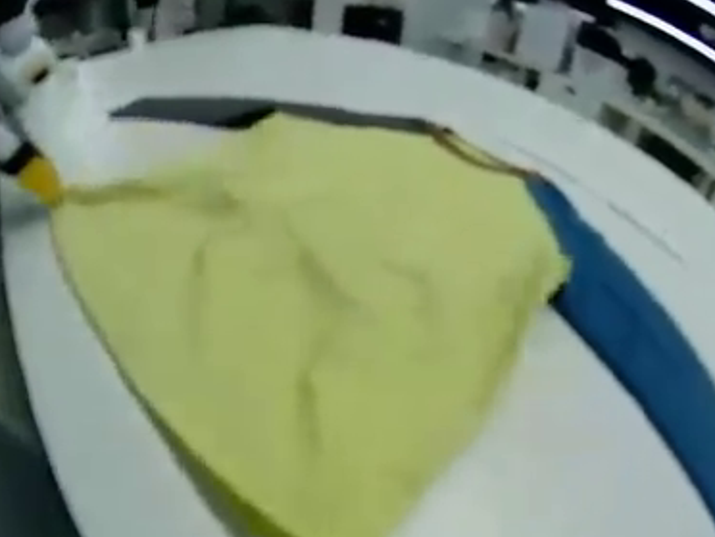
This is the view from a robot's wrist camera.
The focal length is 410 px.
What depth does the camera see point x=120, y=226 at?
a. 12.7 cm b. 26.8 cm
b
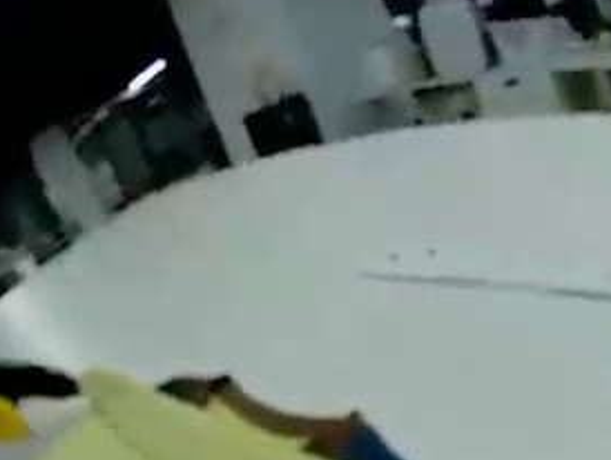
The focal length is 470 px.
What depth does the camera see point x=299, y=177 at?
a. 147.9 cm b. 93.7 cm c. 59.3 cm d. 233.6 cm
b
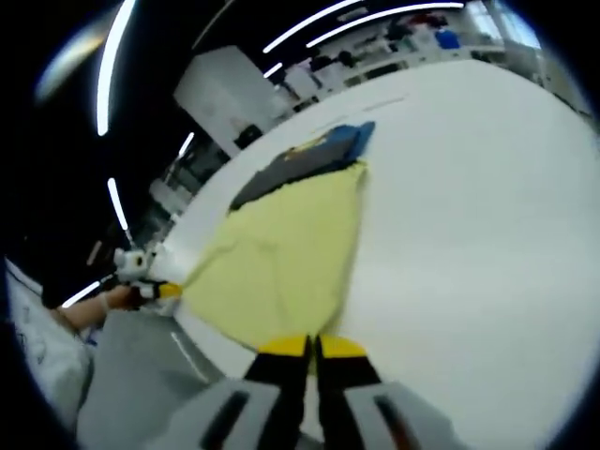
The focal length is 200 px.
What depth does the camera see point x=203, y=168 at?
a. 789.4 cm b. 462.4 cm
b
